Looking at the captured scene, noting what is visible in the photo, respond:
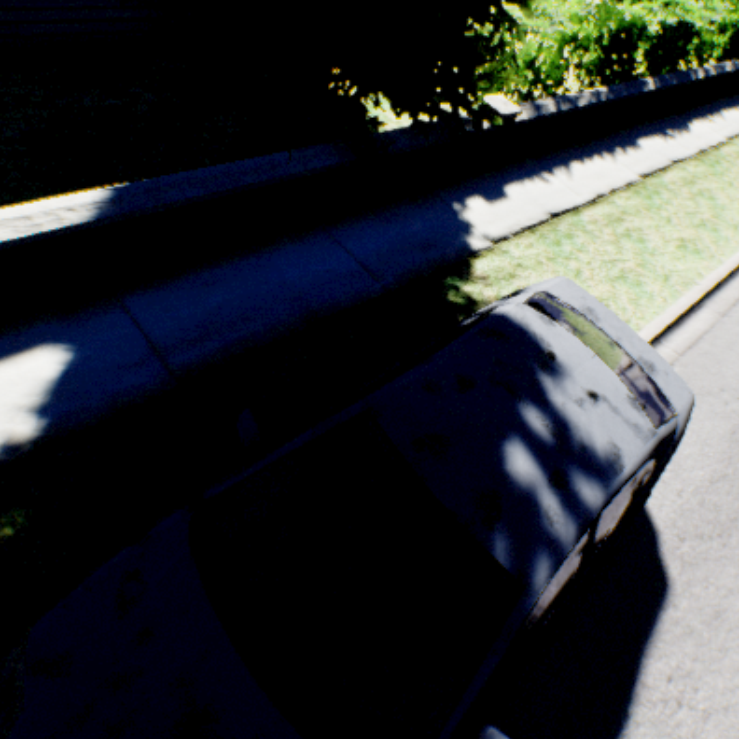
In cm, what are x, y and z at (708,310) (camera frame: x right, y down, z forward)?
(461, -81, 748)

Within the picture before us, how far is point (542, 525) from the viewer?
3216mm

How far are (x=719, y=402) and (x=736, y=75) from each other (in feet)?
36.7

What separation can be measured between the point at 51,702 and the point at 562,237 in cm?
681

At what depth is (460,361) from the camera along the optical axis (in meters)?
3.69

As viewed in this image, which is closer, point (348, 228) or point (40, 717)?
point (40, 717)

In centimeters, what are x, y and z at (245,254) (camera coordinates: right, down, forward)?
(-119, -120, 612)

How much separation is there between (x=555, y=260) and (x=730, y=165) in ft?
20.6

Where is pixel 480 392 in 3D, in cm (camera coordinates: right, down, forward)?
(69, 12, 357)

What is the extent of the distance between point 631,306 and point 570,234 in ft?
4.49

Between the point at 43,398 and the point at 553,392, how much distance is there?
366 cm

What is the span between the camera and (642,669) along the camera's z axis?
451cm

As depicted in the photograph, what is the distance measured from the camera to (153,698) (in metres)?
2.96

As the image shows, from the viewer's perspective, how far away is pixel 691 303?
7293 millimetres

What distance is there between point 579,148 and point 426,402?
7.76 meters

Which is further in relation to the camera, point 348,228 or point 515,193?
point 515,193

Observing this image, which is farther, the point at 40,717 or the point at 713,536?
the point at 713,536

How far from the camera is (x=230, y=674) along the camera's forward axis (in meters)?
3.02

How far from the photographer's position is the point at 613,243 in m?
7.75

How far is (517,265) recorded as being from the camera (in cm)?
697

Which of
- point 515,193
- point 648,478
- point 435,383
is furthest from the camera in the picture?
point 515,193

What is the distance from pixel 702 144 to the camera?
10.7 m

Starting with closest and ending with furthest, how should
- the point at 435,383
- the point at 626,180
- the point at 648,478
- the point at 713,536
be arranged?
1. the point at 435,383
2. the point at 648,478
3. the point at 713,536
4. the point at 626,180
